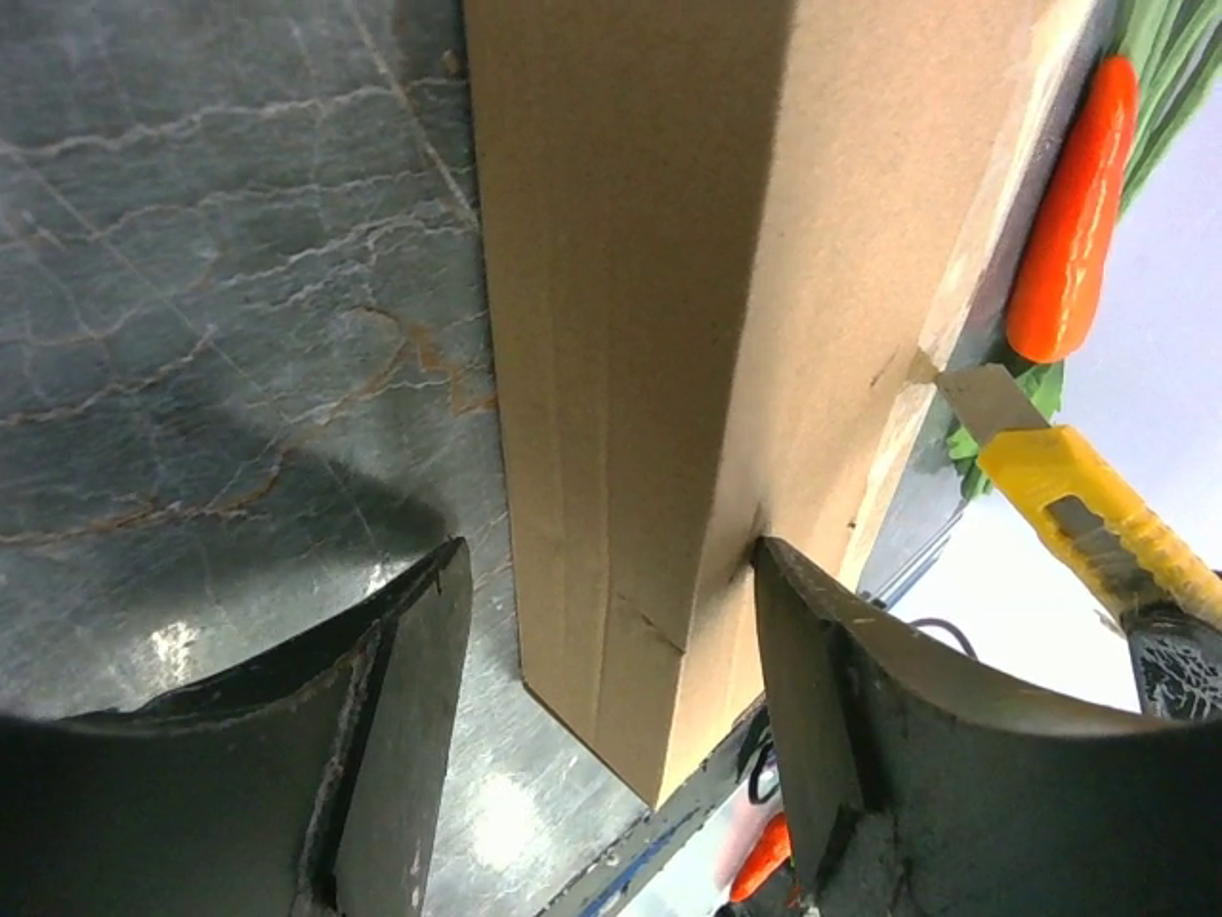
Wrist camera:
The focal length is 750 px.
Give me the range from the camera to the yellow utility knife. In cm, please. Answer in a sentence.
The z-distance from the camera to the yellow utility knife is 15.4 cm.
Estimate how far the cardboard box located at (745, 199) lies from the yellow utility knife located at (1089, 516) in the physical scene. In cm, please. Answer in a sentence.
From the yellow utility knife located at (1089, 516) to the cardboard box located at (745, 199) it is 11.8 cm.
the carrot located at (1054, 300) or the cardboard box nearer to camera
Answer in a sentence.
Of the cardboard box and the carrot located at (1054, 300), the one nearer the lens is the cardboard box.
